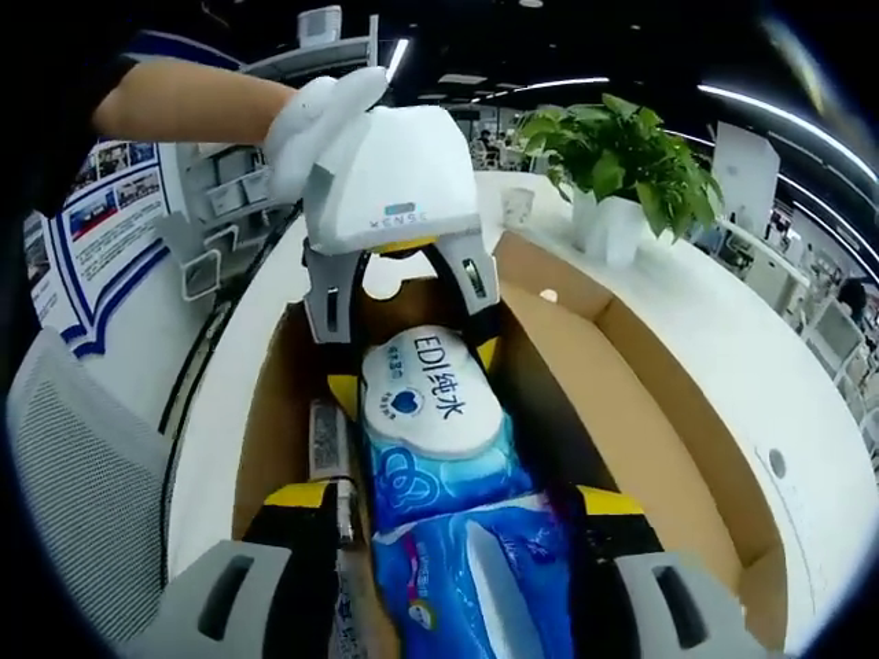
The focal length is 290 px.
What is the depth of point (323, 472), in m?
0.154
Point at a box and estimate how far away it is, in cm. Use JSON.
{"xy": [574, 339], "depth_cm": 19.8}
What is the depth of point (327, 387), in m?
0.207
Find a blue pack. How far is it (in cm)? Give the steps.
Position in the image: (437, 429)
Edge pixels: (367, 438), (498, 403)
Size in pixels = √((498 - 367)² + (438 - 403)²) = 136 px
Physical size ≈ 7.3 cm
Distance from the camera = focal length × physical size / size in pixels = 290 × 7.3 / 136 = 15.6 cm
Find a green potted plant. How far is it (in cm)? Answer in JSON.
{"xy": [633, 175], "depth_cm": 30.8}
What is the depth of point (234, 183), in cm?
140.5
